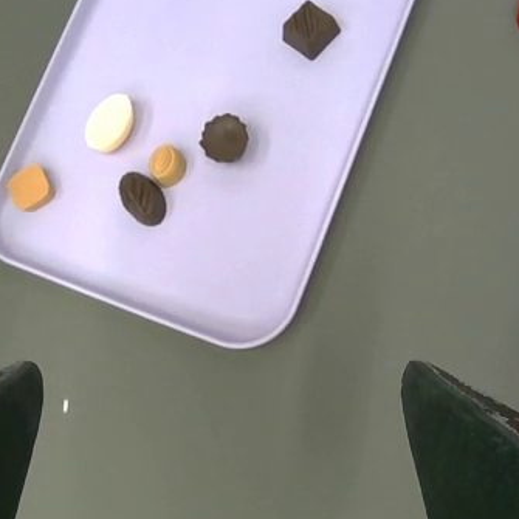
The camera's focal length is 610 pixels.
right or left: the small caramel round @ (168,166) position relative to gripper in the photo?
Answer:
left
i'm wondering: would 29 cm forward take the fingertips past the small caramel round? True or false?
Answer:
true
